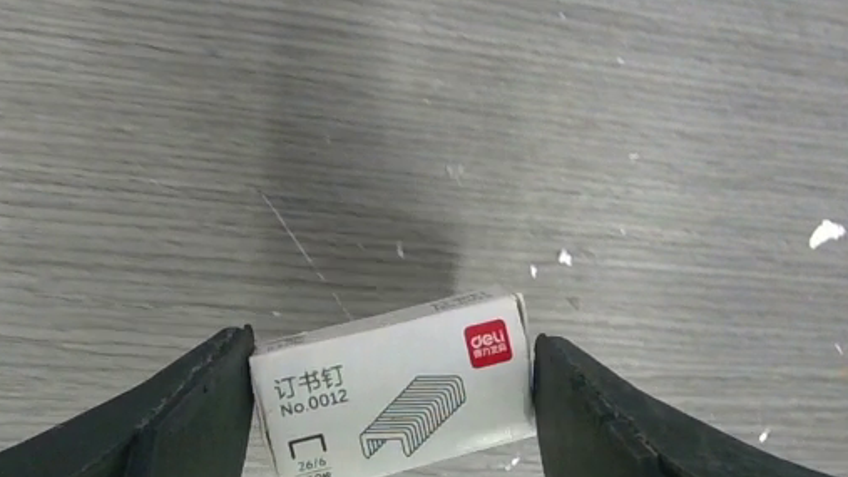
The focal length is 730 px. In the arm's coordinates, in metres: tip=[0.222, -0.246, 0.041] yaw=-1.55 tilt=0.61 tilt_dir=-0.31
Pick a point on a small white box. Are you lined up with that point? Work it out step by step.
Small white box: pixel (390, 392)
Spot straight below the gripper: (390, 350)
Offset right in the picture: about -0.003 m
Offset up in the picture: about -0.003 m
Picture right, in the arm's axes = (cos(yaw), sin(yaw)) = (cos(-1.55), sin(-1.55)) = (0.021, -1.000)
Picture up, in the arm's axes = (-sin(yaw), cos(yaw)) = (1.000, 0.021)
Move = offset right * picture right + offset up * picture up = -0.003 * (0.021, -1.000) + (-0.003) * (1.000, 0.021) = (-0.003, 0.003) m
Target = tip + move = (0.222, -0.246) + (-0.003, 0.003) = (0.219, -0.243) m
Distance to move = sqrt((-0.003)^2 + 0.003^2) = 0.004 m
Lined up (within 0.02 m)? 0.004 < 0.02, so yes
